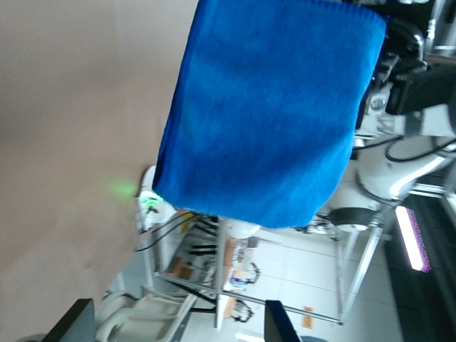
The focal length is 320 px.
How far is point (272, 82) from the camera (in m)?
0.201
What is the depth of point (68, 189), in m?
0.710
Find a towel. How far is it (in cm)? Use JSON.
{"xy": [275, 74], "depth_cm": 19.9}
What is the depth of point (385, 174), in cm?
58.0
